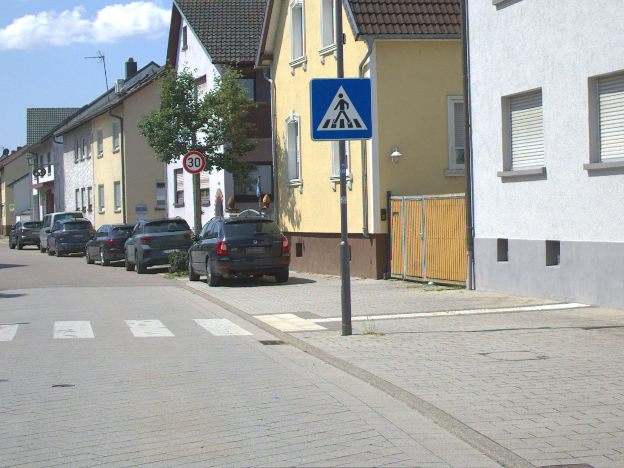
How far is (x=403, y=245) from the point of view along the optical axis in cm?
2824

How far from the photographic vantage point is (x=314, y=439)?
8.88m

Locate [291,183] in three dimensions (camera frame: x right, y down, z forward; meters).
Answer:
(-0.53, -1.31, 35.21)

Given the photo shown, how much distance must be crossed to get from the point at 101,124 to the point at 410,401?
6063cm

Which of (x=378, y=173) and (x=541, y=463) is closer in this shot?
(x=541, y=463)

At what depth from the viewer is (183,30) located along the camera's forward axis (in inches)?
1875

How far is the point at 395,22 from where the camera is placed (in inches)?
1115

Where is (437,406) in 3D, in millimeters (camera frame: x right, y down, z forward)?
(965, 1316, 10283)

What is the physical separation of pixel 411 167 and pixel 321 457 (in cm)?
2054

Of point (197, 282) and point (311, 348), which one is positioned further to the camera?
point (197, 282)

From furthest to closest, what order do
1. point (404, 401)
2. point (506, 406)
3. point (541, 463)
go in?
point (404, 401)
point (506, 406)
point (541, 463)

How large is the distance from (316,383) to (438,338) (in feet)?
13.7

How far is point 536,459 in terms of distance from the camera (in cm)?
806

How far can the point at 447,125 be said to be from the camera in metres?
28.6

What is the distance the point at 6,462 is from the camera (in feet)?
26.9

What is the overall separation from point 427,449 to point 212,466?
1.44m

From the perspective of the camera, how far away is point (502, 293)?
2310 cm

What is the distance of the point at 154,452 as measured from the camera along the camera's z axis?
843cm

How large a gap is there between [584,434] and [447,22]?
2055 centimetres

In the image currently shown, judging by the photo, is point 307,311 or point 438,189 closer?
point 307,311

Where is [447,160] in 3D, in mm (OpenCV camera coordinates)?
(2914, -1574, 28642)

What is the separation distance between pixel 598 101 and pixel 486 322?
12.8ft

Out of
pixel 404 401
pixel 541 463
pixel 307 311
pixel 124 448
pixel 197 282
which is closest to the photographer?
pixel 541 463
